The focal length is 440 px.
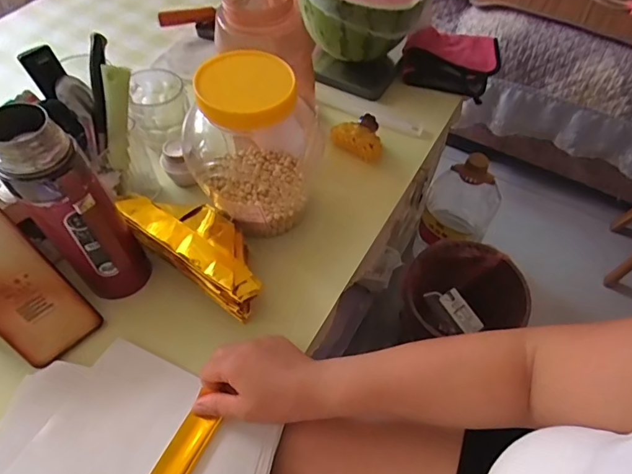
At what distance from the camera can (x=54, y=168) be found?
387 millimetres

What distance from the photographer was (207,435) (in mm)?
415

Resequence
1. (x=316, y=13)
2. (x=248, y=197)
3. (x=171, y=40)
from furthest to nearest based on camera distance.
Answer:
(x=171, y=40), (x=316, y=13), (x=248, y=197)

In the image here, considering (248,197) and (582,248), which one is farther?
(582,248)

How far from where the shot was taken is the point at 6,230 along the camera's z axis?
18.12 inches

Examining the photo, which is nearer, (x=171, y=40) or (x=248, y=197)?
(x=248, y=197)

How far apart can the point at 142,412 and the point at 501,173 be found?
121.0cm

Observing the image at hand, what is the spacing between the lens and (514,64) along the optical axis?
3.429 ft

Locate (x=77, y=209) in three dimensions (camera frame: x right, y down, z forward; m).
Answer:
(-0.200, -0.022, 0.402)

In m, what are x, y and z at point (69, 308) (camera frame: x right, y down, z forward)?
(-0.251, 0.076, 0.479)

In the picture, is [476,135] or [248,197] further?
[476,135]

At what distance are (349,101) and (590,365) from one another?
0.541 metres

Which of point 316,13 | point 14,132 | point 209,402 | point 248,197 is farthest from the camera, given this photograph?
point 316,13

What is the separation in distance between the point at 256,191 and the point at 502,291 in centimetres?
53.6

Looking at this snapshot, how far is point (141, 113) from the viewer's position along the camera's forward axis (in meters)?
0.597

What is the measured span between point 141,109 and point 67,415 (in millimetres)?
368

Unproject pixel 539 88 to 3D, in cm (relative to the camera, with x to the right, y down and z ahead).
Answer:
(54.1, -35.3, 104.2)

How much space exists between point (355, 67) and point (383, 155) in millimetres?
212

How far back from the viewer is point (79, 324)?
0.482 metres

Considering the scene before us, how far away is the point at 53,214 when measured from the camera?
1.342 ft

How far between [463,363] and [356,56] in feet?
1.713

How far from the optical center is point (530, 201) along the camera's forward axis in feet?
4.216

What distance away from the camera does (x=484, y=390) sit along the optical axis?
1.204ft
